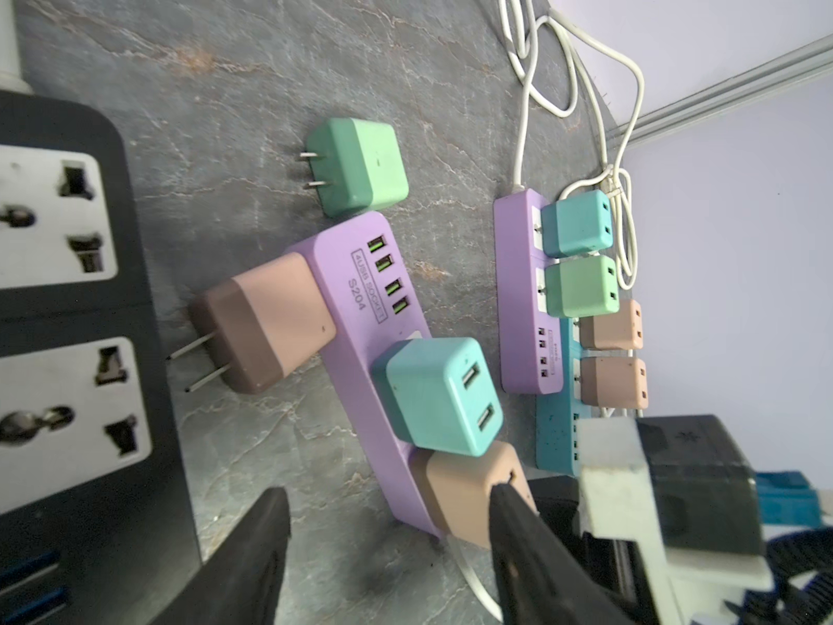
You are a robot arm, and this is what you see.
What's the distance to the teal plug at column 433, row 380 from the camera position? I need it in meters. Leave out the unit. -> 0.134
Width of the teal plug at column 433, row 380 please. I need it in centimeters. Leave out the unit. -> 4.8
